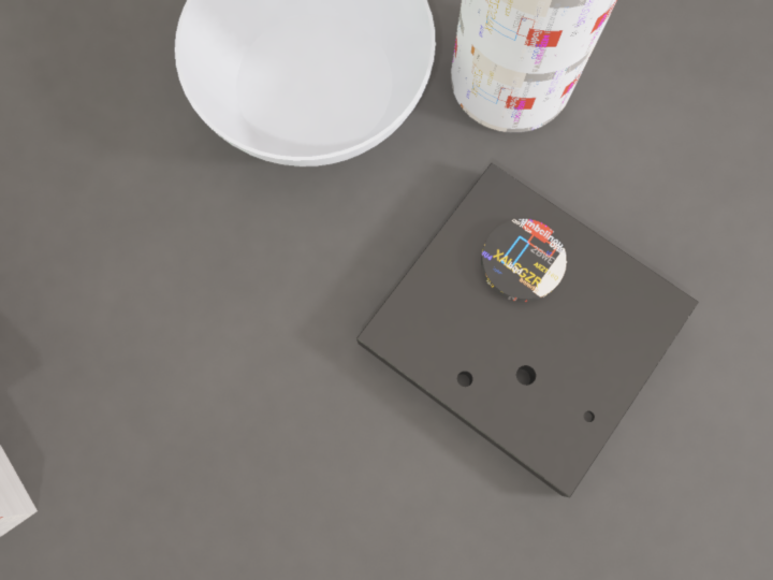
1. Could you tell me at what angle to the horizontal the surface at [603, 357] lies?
About 0 deg
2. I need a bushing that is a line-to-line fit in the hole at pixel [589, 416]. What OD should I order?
About 0.5 centimeters
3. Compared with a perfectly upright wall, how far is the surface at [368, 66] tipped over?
About 90 deg
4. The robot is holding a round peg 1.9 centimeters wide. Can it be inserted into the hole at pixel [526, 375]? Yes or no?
No
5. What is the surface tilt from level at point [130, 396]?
About 0 deg
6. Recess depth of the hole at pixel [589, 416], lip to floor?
About 0.4 centimeters
